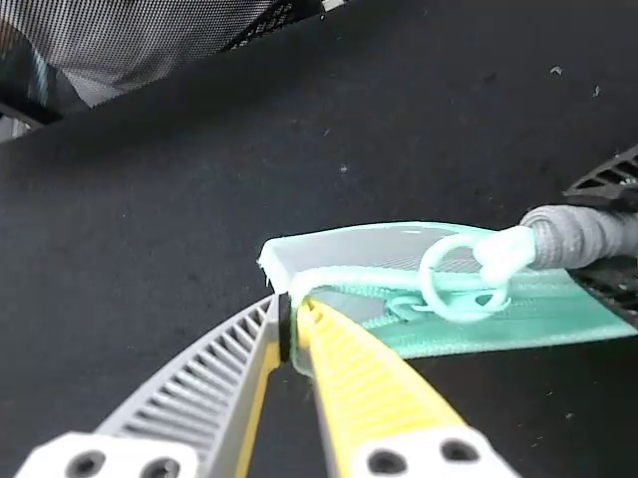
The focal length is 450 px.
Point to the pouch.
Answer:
[538, 314]

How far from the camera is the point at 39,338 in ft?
1.423

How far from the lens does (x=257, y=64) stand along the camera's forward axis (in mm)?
495

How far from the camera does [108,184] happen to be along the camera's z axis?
499 millimetres

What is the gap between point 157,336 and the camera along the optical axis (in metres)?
0.387

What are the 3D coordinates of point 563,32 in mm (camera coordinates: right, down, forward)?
(203, -170, 374)

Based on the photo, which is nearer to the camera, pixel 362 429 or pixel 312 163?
pixel 362 429

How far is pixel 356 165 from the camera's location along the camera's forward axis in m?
0.392

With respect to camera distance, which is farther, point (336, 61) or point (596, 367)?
point (336, 61)

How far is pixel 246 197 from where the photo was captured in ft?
1.379

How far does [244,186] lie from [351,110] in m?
0.123

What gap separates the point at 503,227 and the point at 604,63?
159 mm

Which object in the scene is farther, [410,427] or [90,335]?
[90,335]

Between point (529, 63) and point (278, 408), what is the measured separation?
13.30 inches

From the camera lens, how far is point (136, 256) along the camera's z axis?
1.433ft

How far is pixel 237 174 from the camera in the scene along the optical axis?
1.434 ft

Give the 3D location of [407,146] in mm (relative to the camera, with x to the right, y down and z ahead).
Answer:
(75, -77, 381)

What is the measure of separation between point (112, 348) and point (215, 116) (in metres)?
0.254
